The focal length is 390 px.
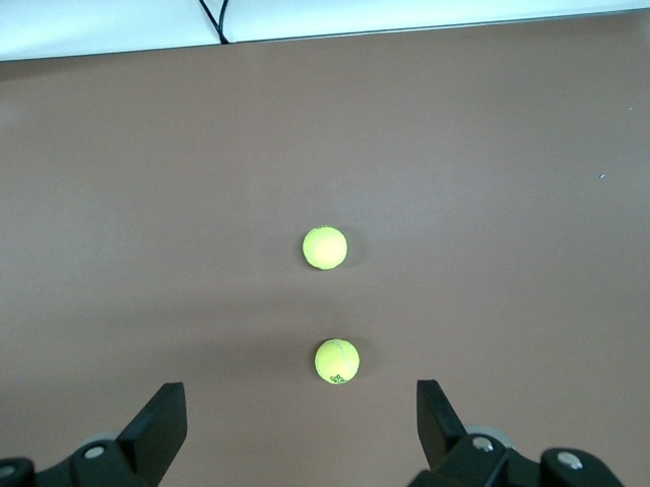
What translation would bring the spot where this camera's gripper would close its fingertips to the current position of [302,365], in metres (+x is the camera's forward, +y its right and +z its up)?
(0.476, -0.030, -0.137)

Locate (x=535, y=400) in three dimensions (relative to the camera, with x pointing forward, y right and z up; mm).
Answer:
(638, 341, -254)

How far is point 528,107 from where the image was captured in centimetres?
63.8

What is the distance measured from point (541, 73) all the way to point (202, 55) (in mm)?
557

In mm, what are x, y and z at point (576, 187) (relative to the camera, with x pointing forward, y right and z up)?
(637, 407, 95)

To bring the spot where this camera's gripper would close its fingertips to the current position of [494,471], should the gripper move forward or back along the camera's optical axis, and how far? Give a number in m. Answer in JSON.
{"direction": "back", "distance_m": 0.070}

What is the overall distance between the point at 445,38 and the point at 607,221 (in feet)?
1.32

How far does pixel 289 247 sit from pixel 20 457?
559 millimetres

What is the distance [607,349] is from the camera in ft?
2.09

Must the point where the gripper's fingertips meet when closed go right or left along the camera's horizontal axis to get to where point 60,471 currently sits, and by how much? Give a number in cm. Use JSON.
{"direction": "left", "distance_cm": 5.9}

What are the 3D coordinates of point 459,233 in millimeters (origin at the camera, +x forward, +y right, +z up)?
(639, 215, 18)

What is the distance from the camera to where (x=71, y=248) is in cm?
64.1

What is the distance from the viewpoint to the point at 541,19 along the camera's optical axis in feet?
2.09

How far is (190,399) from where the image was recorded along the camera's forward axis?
0.64m

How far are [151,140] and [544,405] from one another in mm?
777

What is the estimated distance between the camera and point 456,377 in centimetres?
63.8

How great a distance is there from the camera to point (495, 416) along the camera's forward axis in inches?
25.12

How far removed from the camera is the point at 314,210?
640 mm

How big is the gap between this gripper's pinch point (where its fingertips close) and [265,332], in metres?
0.49

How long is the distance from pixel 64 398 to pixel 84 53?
57.0cm

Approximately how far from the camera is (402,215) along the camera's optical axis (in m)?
0.64

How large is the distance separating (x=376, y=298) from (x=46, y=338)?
54.7cm
